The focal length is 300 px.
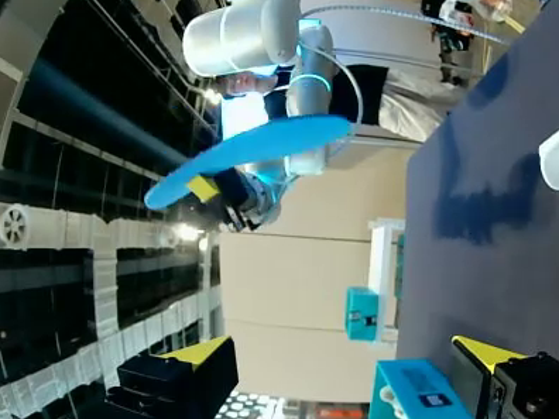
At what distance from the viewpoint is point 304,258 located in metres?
2.336

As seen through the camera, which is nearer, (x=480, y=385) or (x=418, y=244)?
(x=480, y=385)

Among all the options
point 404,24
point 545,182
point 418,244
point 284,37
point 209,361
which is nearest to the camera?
point 209,361

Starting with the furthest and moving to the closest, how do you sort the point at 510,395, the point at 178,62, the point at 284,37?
1. the point at 178,62
2. the point at 284,37
3. the point at 510,395

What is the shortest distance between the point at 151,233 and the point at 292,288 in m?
3.956

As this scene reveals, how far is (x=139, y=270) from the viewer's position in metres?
5.035

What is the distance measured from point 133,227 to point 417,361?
5.123 metres

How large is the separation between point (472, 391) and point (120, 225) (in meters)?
5.235

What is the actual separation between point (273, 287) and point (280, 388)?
1.018 meters

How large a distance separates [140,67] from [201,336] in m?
5.930

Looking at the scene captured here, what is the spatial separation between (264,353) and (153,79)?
15.430 feet

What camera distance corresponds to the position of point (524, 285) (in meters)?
0.306

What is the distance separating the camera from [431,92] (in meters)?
1.415

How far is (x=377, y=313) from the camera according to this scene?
5.224 ft

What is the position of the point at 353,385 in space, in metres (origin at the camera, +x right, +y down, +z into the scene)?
(0.613, 1.619, 2.334)

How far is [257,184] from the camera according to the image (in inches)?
21.26

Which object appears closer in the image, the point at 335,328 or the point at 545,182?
the point at 545,182

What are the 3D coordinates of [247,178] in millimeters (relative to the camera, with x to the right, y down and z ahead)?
(-57, -54, 521)

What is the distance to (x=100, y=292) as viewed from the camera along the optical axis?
406.9 centimetres

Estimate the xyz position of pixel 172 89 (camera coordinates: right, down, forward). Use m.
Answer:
(-2.130, -2.269, 5.166)

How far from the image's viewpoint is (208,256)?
6.771 metres

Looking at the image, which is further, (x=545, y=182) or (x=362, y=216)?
(x=362, y=216)

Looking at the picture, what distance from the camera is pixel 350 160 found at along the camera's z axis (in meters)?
2.244
